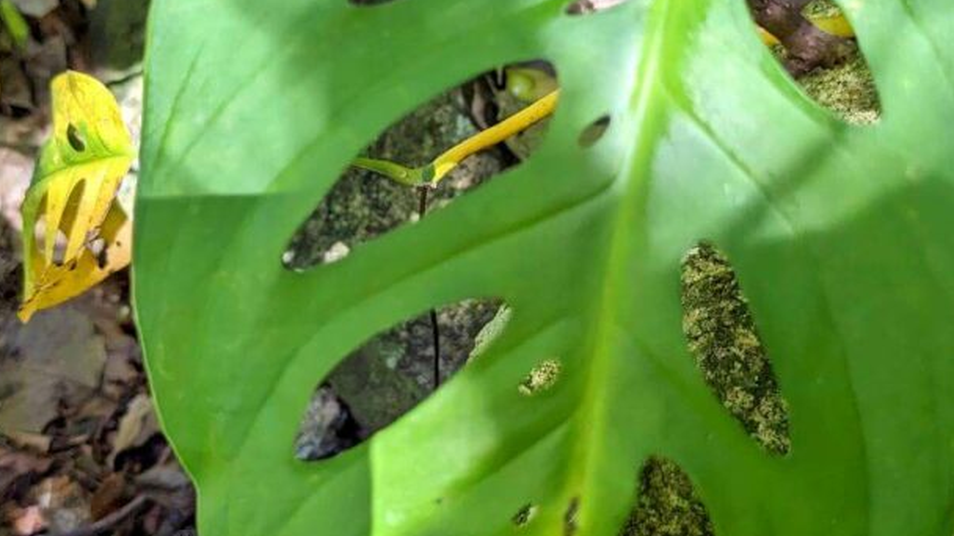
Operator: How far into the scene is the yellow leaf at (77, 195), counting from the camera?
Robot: 52.5 centimetres
